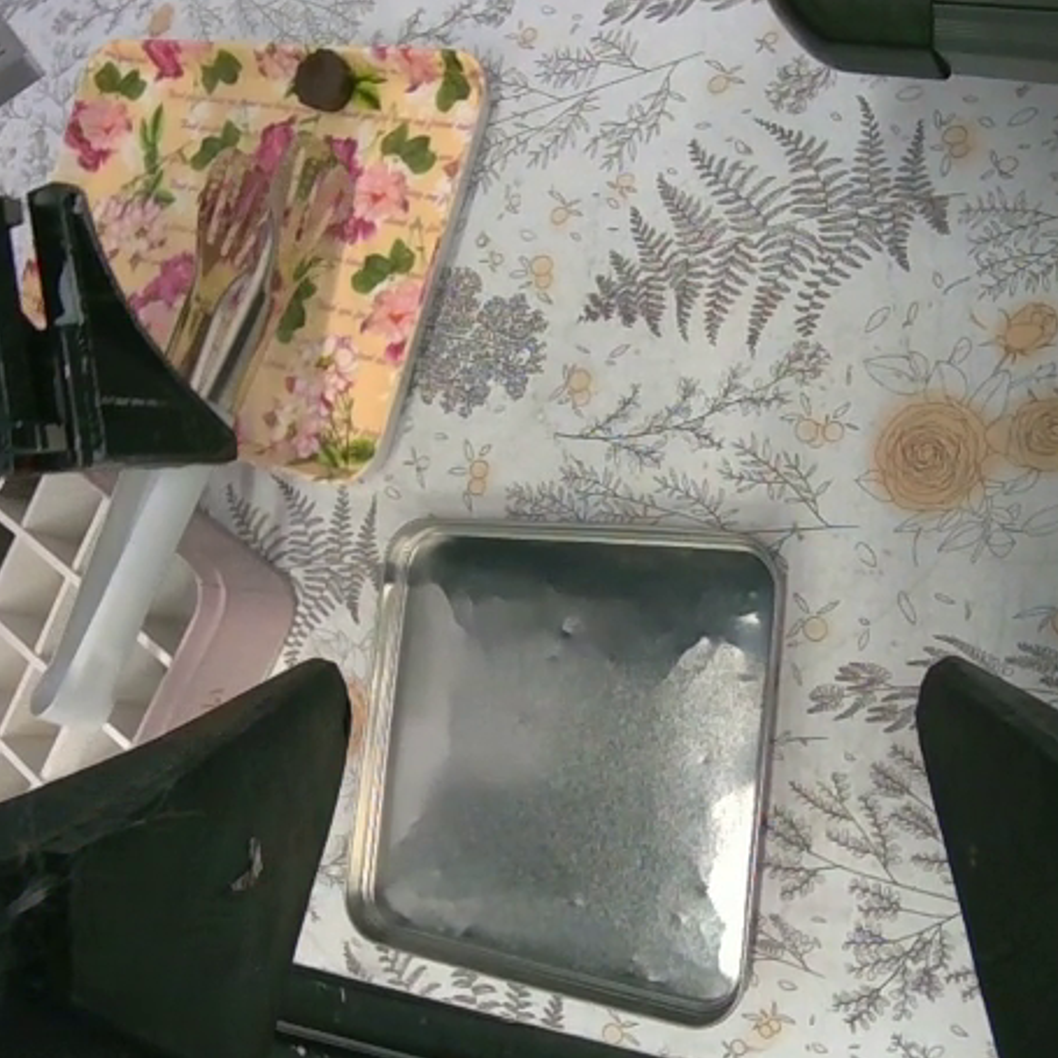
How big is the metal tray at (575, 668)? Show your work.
Real size ≈ 18.7 cm
Opposite edges: (541, 984), (590, 528)
Apparent size = sqrt((590 - 541)^2 + (984 - 528)^2) = 459 px
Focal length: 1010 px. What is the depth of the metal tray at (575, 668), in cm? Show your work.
Distance = focal length * real size / apparent size = 1010 * 18.7 / 459 = 41.1 cm
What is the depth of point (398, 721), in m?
0.45
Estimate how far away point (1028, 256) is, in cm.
36.6
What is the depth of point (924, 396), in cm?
37.5
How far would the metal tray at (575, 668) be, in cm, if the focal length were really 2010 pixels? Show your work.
Distance = focal length * real size / apparent size = 2010 * 18.7 / 459 = 81.9 cm
